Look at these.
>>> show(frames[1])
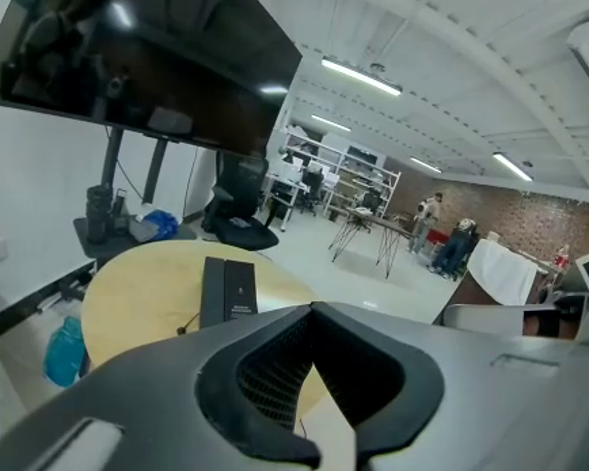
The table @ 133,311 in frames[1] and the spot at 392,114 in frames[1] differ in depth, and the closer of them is the table @ 133,311 in frames[1].
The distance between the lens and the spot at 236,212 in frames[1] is 5.5 feet.
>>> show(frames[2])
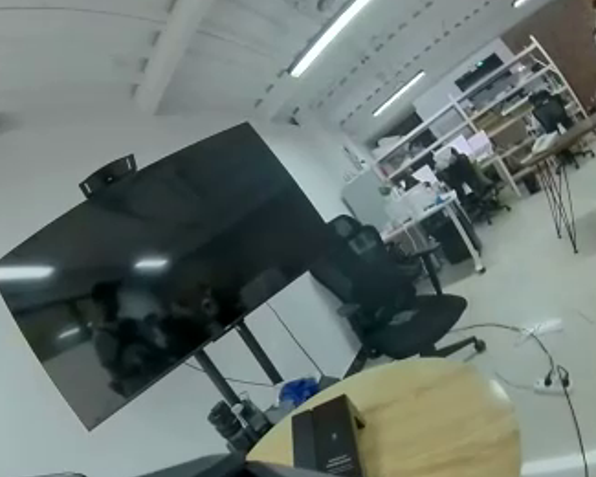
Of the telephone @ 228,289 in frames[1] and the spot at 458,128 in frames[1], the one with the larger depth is the spot at 458,128 in frames[1].
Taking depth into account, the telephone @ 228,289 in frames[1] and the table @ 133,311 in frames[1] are 0.6 feet apart.
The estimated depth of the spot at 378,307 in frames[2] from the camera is 5.2 feet.
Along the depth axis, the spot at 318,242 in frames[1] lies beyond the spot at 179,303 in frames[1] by 8.8 feet.
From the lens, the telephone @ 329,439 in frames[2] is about 1.2 feet away.
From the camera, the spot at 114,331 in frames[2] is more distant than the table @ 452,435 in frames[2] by 1.4 feet.
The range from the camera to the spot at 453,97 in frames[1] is 6.4 feet.
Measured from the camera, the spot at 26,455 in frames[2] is 1.6 feet away.
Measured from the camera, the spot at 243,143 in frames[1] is 3.1 feet away.
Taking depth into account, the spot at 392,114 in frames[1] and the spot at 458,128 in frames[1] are 4.5 feet apart.
